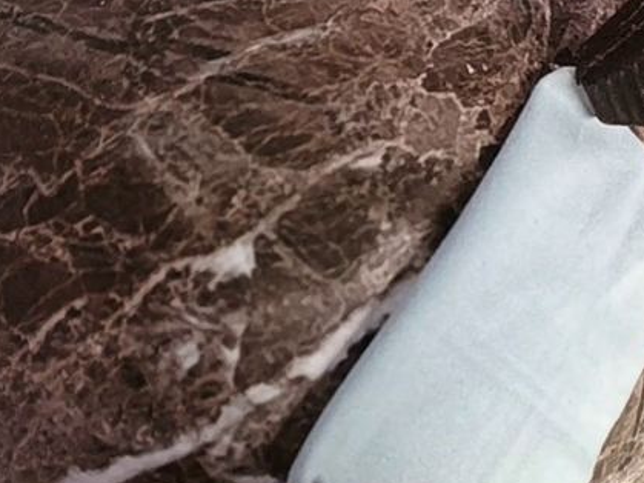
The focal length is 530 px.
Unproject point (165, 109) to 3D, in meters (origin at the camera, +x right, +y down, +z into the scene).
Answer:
(-0.029, -0.024, 0.092)

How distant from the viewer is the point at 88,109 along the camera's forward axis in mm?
89

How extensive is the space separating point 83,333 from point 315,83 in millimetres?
64

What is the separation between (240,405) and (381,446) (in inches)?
1.18

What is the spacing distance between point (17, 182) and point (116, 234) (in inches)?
0.84

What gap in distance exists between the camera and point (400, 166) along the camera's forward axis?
10.4 cm

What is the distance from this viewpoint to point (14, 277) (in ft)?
0.276

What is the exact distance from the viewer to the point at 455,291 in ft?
0.343

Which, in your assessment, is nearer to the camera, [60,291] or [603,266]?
[60,291]

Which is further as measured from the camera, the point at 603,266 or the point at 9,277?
the point at 603,266

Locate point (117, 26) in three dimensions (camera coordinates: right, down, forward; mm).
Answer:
(-39, -41, 90)

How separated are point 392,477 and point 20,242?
86mm

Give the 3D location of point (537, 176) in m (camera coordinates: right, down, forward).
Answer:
(0.048, -0.014, 0.110)

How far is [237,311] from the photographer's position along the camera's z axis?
9.5 centimetres

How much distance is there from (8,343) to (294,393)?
0.179 ft

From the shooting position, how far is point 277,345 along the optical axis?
9.6 cm

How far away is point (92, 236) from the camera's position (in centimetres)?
8.8

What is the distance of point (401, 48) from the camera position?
10.5 cm

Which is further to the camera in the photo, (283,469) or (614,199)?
(614,199)

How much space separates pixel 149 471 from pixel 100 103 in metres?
0.069

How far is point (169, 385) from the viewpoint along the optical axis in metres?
0.091
